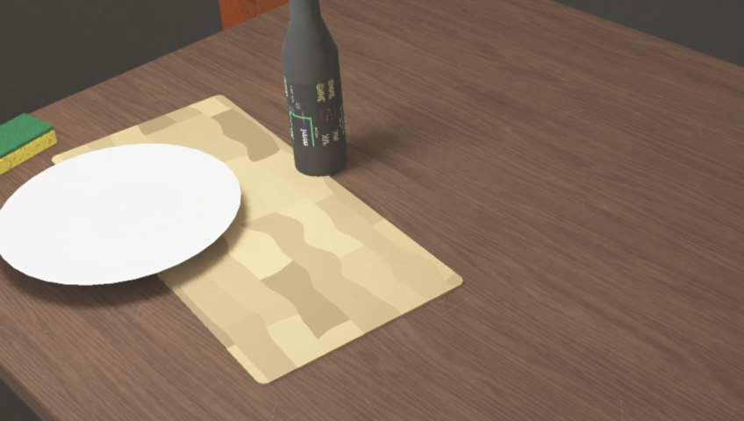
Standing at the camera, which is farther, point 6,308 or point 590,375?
point 6,308

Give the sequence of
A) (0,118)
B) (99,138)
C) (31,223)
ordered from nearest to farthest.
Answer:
(31,223) → (99,138) → (0,118)

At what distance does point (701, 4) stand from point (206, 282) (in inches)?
106.64

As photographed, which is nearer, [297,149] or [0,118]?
[297,149]

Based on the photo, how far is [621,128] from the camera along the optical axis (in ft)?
4.278

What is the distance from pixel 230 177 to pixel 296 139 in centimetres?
8.3

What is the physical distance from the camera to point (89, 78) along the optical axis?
3332 millimetres

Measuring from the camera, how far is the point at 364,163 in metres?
1.279

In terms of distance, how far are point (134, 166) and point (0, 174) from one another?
0.530 feet

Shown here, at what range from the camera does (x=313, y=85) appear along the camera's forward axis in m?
1.193

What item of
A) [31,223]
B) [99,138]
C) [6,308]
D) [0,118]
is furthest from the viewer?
[0,118]

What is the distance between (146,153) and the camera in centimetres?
128.6

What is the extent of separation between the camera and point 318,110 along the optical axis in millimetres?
1211

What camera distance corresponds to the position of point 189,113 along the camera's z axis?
1393mm

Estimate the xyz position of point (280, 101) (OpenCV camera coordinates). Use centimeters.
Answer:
(-11.3, -13.4, 140.8)

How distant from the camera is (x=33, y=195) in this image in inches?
48.55

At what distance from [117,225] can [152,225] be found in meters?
0.038

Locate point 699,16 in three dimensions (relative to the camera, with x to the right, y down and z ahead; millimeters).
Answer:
(973, -577, 3403)

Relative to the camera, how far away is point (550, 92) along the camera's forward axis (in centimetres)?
138.2

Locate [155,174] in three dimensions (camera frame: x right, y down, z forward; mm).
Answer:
(-239, -40, 1268)

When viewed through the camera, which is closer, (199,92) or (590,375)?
(590,375)

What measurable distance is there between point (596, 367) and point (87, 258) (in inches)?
20.32

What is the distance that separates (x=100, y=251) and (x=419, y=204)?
332 millimetres
